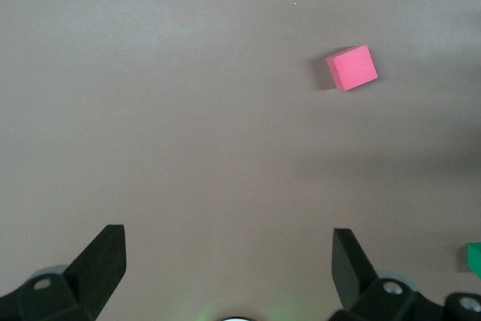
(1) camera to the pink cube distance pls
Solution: The distance between the lens and the pink cube is 23.1 inches.
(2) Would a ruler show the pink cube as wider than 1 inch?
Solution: Yes
